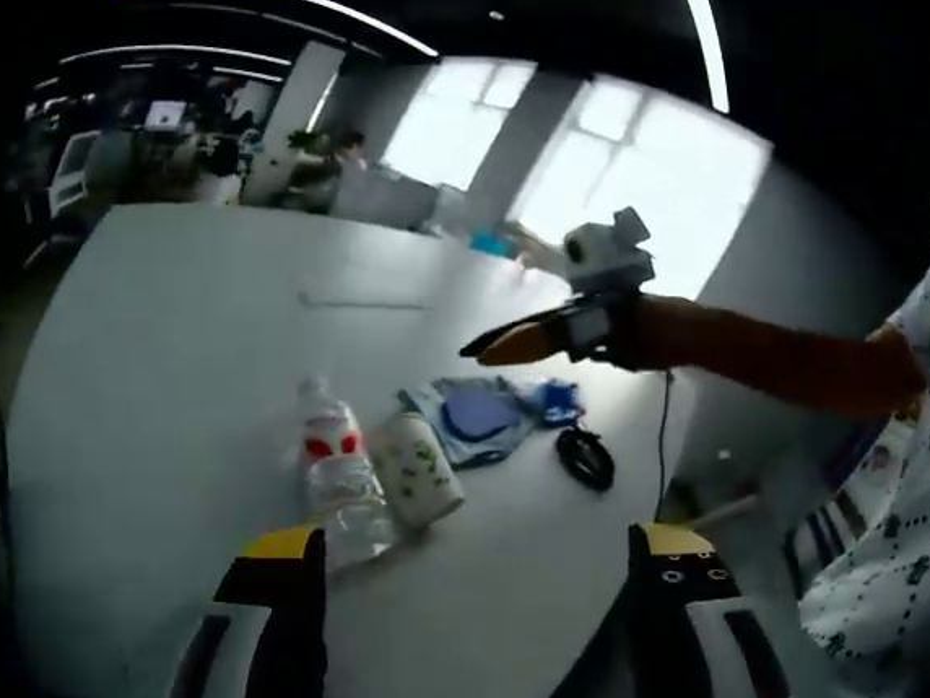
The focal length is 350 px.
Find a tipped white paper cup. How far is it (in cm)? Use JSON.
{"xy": [421, 469], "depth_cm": 26.0}
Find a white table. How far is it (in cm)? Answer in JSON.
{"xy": [191, 358], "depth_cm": 28.5}
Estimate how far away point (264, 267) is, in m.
0.513
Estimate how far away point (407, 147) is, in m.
3.444
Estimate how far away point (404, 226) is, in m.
1.767
